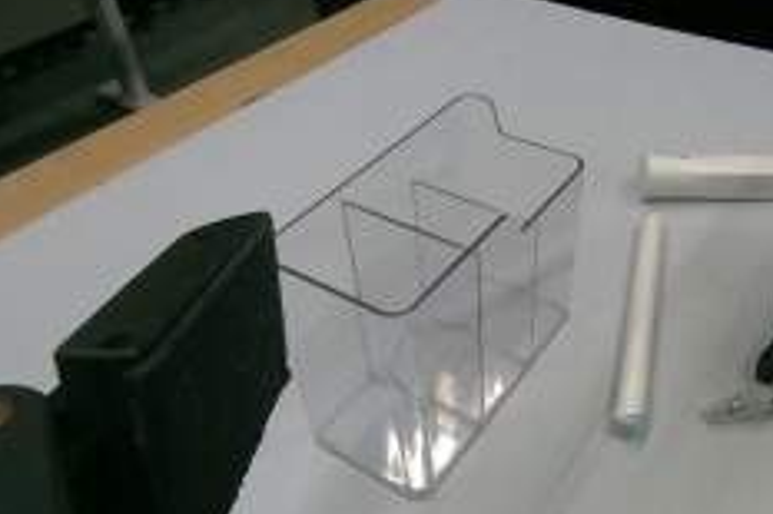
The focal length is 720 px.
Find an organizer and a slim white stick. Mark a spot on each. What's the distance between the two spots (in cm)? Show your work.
Organizer: at (426, 257), depth ~ 25.9 cm
Slim white stick: at (638, 329), depth ~ 33.2 cm
Difference in the image plane ~ 9.7 cm
Depth difference = 33.2 - 25.9 = 7.3 cm
Total distance = sqrt(difference in the image plane**2 + depth difference**2) = sqrt(9.7**2 + 7.3**2) = 12.1 cm
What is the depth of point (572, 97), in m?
0.519
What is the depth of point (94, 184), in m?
0.483
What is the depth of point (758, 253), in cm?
38.6
